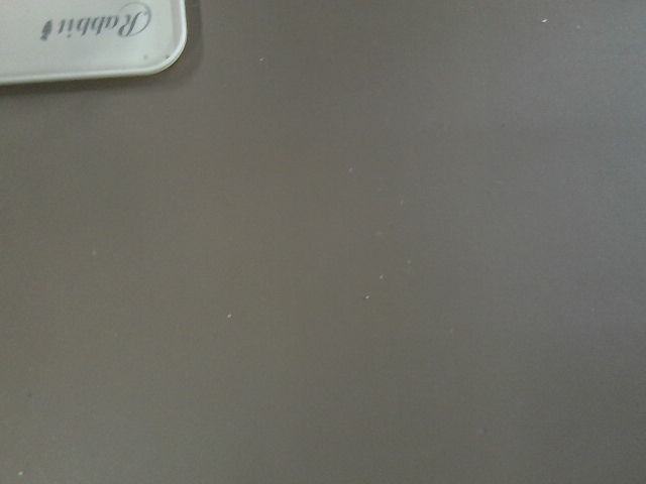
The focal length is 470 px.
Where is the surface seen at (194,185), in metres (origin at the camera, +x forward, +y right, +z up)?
(0.369, -0.101, 0.047)

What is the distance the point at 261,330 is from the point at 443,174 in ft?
0.616

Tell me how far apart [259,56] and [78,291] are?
0.764ft

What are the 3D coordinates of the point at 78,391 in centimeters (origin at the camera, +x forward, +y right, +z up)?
(36.1, -18.9, -11.3)

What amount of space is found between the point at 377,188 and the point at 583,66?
195 millimetres

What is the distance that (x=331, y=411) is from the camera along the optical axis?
0.363 metres

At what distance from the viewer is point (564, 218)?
37.2cm

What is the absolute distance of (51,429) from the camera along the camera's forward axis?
35.9cm

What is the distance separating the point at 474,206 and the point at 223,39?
239mm

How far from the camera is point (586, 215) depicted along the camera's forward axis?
37.2 centimetres

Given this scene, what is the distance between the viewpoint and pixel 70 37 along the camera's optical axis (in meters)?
0.367

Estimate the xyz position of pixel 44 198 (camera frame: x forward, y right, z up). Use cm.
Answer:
(36.6, -21.8, 3.7)

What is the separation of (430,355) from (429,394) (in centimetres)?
3.0

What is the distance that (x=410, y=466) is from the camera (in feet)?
1.190

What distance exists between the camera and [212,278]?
36.6cm

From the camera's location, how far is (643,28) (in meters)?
0.378

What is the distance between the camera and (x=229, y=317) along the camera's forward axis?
0.365 metres

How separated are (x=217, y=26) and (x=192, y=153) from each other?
0.342ft
